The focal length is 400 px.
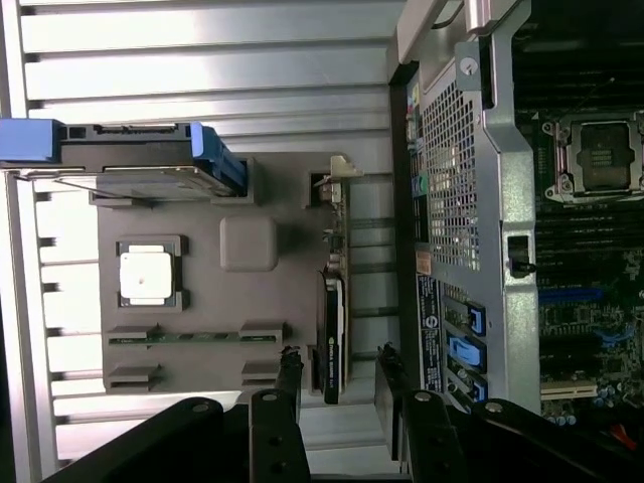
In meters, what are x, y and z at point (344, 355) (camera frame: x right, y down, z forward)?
(0.016, 0.076, 0.276)

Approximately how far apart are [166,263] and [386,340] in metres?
0.20

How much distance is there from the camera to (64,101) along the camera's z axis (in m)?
0.34

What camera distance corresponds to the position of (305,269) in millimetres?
348

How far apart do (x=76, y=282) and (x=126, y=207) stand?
0.08m

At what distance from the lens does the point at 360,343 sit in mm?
357

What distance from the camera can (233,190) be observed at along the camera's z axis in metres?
0.28

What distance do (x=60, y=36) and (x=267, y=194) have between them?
0.23 m

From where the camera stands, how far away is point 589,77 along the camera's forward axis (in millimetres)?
332

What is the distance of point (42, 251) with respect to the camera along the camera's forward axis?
1.136 ft

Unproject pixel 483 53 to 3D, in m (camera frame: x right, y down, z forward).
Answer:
(0.082, -0.098, 0.199)

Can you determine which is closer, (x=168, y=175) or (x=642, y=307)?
(x=168, y=175)

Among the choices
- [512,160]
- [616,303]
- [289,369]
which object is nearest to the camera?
[289,369]

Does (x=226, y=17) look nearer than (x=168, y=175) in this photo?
No

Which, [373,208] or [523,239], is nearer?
[523,239]

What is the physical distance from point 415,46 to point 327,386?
24.2 cm

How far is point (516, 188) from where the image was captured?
0.18 m

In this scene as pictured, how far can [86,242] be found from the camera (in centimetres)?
34.6

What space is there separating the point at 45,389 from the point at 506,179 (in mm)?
405

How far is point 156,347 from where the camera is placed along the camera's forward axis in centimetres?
34.3

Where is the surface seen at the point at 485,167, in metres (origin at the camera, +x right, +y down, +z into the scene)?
(0.082, -0.039, 0.198)

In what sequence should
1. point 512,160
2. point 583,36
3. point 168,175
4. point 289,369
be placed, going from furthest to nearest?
point 583,36, point 168,175, point 512,160, point 289,369
